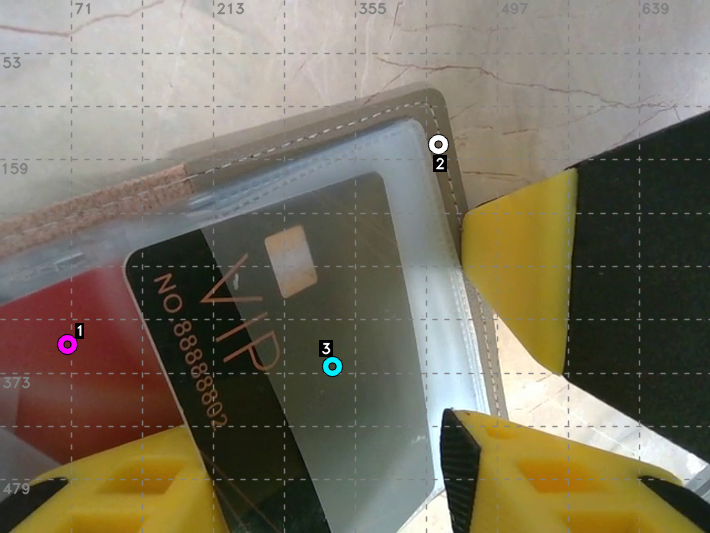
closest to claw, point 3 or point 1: point 3
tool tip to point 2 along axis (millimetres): 36
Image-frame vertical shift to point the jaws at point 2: up
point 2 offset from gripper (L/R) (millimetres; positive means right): +20
